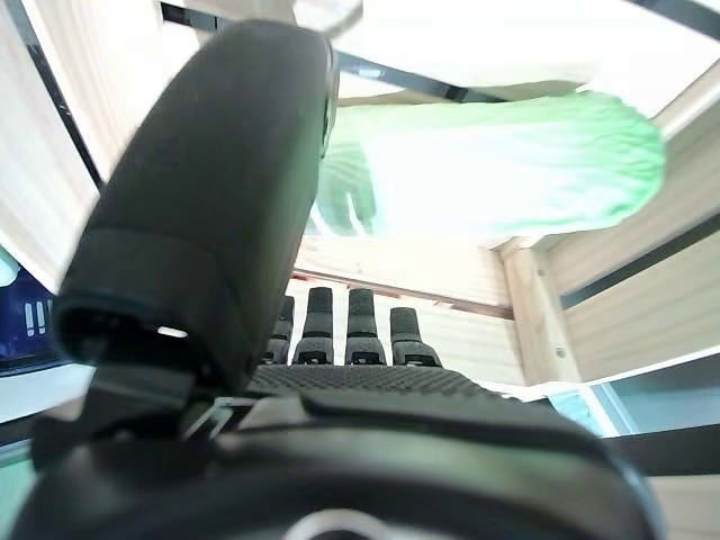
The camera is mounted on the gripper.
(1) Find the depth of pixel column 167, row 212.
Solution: The depth is 1.9 inches.
